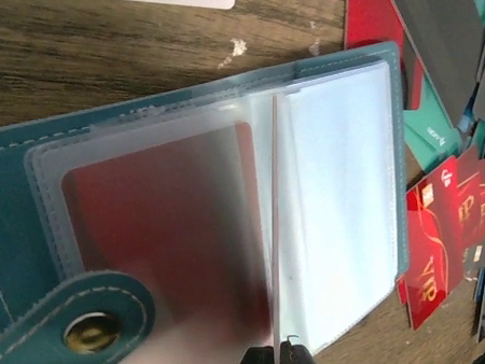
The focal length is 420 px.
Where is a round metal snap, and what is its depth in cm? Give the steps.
Position in the image: (92, 332)
Edges: (65, 332), (119, 332)
Span in pixels = 119 - 65 = 54 px
Real span: about 1.0 cm
Distance from the camera = focal length * real span / span in pixels = 420 * 1.0 / 54 = 7.8 cm
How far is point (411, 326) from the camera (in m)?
0.24
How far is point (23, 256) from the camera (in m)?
0.09
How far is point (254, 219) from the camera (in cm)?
12.2
